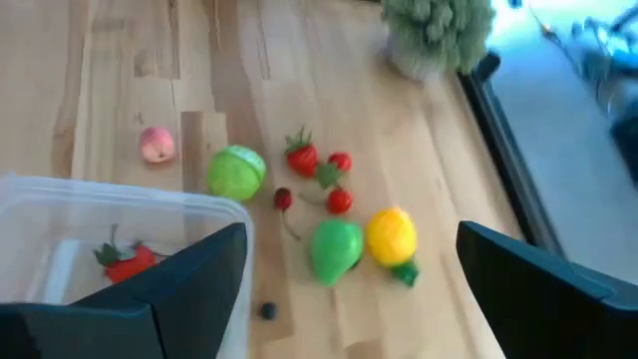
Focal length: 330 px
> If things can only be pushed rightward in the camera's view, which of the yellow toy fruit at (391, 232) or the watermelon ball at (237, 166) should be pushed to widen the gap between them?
the yellow toy fruit
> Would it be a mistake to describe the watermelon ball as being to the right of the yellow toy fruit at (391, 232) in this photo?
yes
